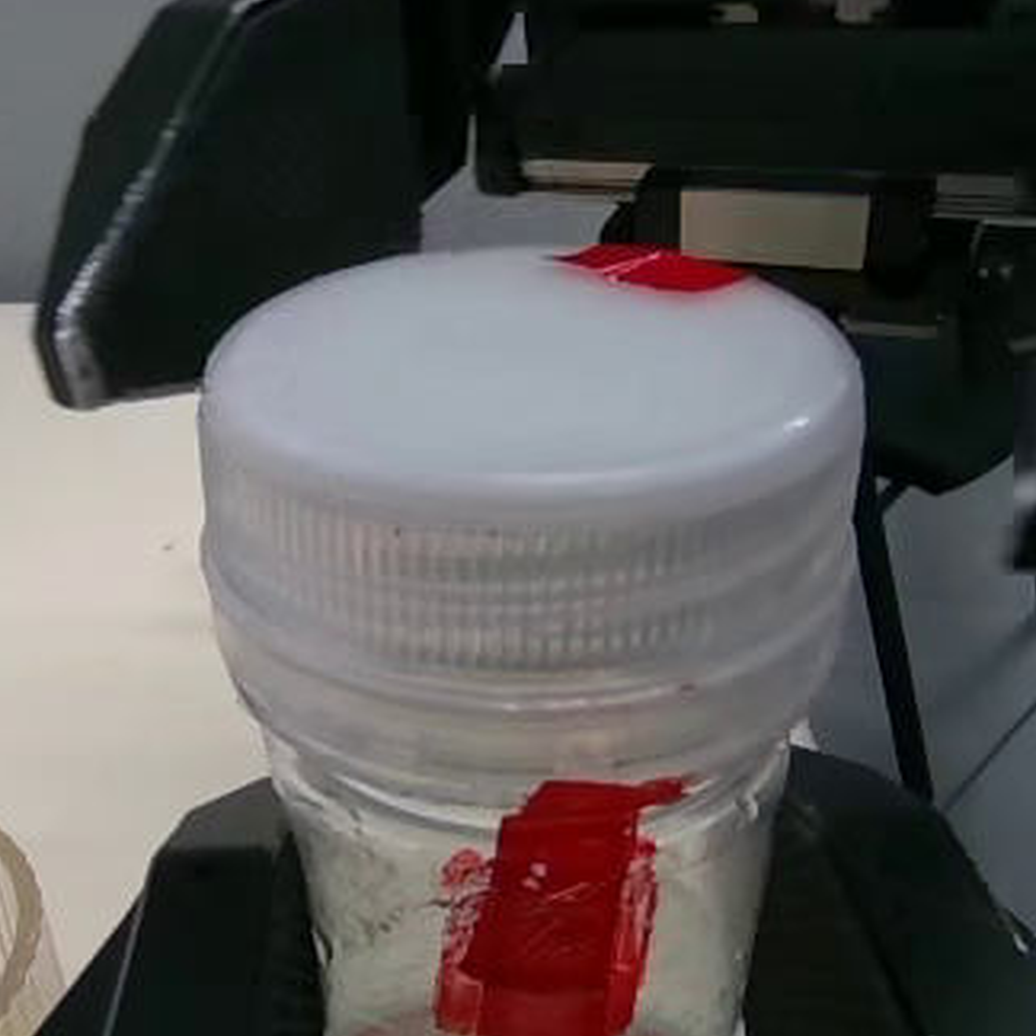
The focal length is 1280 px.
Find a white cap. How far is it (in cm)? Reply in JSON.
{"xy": [532, 494], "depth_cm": 5.7}
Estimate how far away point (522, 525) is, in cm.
5.8
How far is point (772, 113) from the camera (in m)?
0.118
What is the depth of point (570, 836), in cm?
6.7
